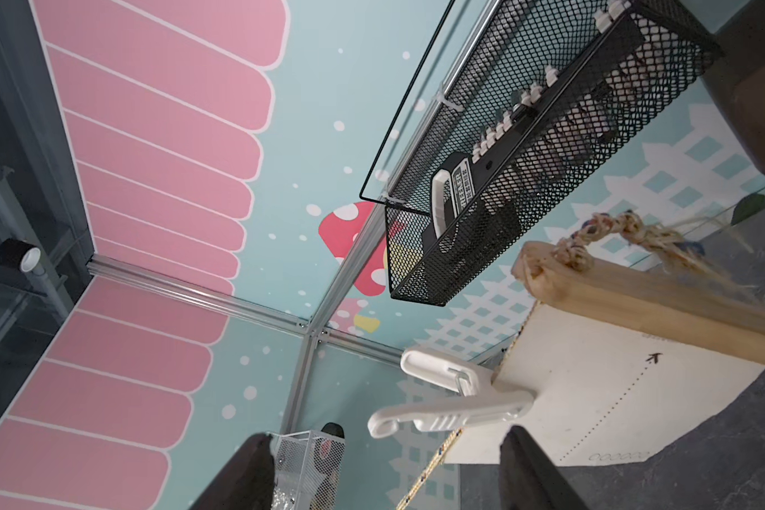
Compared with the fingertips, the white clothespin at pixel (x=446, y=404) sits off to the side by 1 in to the right.
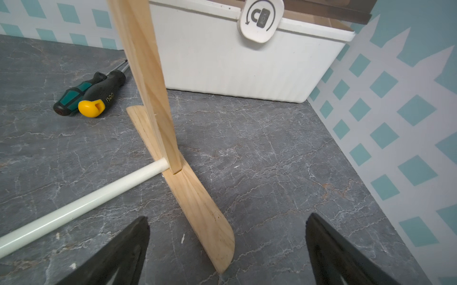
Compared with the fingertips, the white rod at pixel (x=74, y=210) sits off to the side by 5 in to the left.
